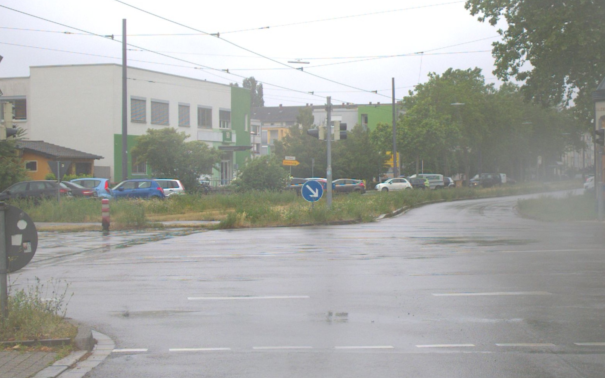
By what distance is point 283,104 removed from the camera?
35.9 meters

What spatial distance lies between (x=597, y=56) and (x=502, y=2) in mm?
6865

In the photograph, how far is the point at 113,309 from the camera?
572 inches

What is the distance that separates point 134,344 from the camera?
1165 cm

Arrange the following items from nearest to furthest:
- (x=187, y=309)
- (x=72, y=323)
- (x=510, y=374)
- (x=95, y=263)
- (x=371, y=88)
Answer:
(x=510, y=374) → (x=72, y=323) → (x=187, y=309) → (x=95, y=263) → (x=371, y=88)

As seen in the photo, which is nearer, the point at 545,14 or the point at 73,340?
the point at 73,340

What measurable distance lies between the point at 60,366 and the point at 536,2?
46813 millimetres

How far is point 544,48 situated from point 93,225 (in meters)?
27.9

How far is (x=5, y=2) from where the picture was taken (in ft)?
30.8

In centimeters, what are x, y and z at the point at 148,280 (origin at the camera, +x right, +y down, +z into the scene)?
(-210, 124, 1817)

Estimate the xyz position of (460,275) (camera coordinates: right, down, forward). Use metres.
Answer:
(2.21, 1.20, 18.59)

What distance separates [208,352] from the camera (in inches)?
428

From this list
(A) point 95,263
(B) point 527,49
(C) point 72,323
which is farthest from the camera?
(B) point 527,49

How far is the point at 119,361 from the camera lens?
10507 mm

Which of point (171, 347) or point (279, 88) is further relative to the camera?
point (279, 88)

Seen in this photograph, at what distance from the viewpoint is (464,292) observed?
16.1 metres

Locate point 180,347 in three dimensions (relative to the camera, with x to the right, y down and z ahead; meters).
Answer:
(-1.03, 1.34, 11.32)

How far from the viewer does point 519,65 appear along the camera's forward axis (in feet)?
182

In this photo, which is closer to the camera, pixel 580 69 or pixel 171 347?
pixel 171 347

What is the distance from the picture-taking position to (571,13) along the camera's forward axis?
4929 cm

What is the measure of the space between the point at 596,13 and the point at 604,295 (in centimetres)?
3750

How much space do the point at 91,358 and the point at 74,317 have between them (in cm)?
165

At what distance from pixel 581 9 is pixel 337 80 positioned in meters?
16.5
